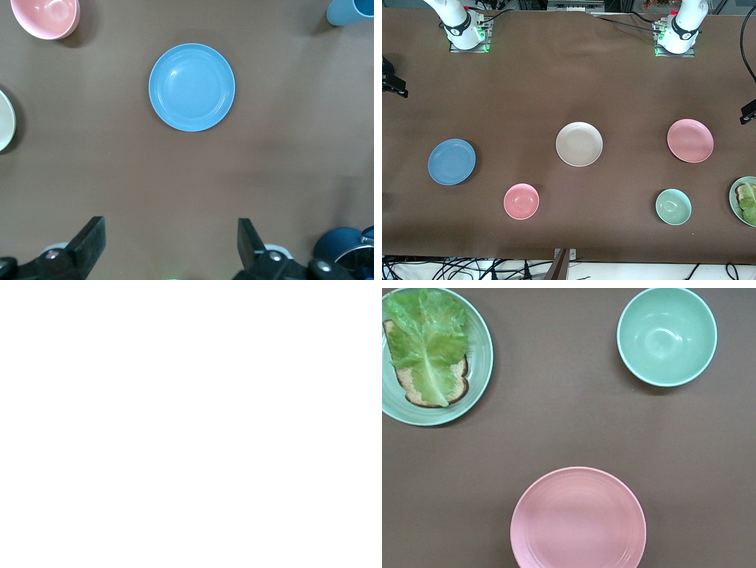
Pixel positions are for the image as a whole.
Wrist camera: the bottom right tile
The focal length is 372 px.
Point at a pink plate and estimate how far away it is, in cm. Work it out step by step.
Pixel: (577, 532)
Edges: (509, 533), (646, 533)
Size in pixels = 646 - 509 = 137 px
Actual size ≈ 20.0 cm
Depth = focal length · actual size / size in pixels = 372 · 20.0 / 137 = 54.3 cm
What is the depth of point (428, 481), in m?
0.562
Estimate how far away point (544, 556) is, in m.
0.566
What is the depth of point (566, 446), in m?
0.558
